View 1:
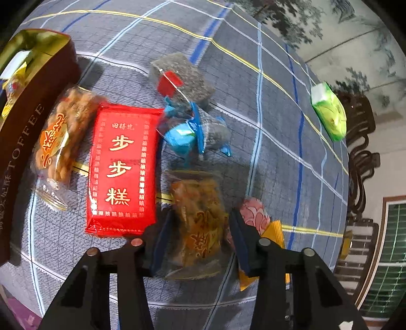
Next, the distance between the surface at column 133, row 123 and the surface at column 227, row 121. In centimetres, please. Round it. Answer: 10 centimeters.
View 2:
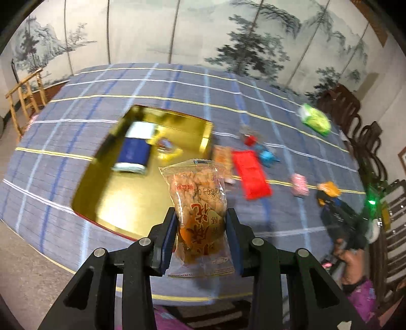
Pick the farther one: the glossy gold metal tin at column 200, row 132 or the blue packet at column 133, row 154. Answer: The glossy gold metal tin.
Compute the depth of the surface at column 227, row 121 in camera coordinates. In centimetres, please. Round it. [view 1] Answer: 16 centimeters.
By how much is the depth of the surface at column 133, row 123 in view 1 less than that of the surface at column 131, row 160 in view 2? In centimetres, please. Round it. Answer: 14 centimeters.
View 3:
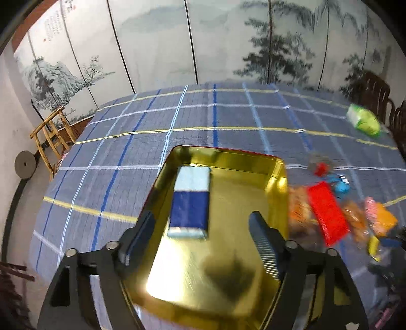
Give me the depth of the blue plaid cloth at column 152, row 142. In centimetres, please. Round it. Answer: 34 centimeters.
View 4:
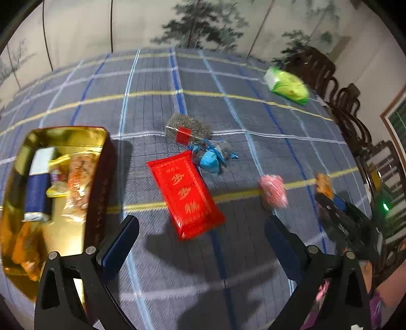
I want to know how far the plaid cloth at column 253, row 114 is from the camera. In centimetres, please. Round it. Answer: 30 centimeters.
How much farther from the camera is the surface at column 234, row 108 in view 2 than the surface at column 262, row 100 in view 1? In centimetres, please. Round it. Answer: 23 centimeters.
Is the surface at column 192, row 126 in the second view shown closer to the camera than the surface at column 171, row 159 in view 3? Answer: No.
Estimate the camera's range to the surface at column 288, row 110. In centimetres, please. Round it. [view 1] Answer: 22 centimeters.
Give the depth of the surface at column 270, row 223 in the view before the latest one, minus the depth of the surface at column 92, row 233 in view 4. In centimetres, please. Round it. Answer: 8 centimeters.
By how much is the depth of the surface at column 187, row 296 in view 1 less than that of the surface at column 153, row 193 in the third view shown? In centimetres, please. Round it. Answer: 8 centimeters.
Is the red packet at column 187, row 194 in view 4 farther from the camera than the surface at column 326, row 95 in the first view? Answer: No.
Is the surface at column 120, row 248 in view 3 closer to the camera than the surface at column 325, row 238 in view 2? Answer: Yes.
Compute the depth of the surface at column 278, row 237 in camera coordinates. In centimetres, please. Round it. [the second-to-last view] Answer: 8 centimeters.
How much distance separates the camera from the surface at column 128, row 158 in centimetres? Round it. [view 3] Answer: 31 centimeters.
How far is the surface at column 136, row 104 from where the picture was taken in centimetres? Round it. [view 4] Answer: 25 centimeters.
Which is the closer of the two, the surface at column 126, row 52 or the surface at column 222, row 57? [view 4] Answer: The surface at column 126, row 52.
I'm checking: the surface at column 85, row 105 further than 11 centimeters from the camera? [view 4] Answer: Yes.
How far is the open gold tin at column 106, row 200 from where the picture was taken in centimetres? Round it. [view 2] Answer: 22 centimeters.
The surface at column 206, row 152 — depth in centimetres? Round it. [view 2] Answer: 27 centimeters.
